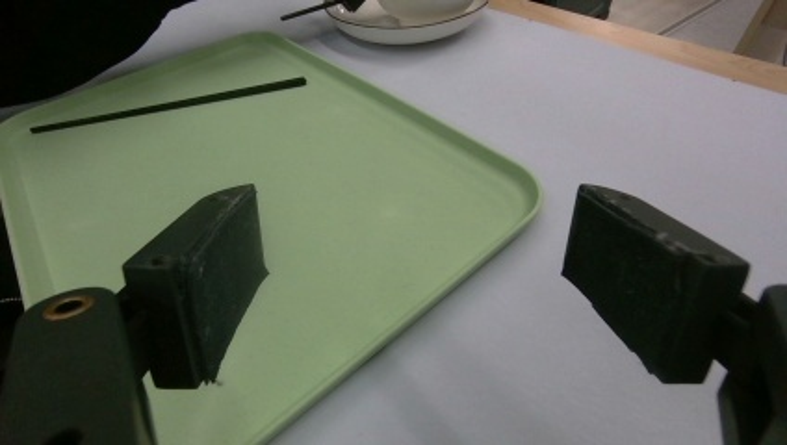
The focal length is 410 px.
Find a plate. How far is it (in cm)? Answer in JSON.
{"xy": [372, 32], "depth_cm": 38.9}
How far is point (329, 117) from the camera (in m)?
0.326
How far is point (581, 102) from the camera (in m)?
0.317
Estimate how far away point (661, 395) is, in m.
0.168
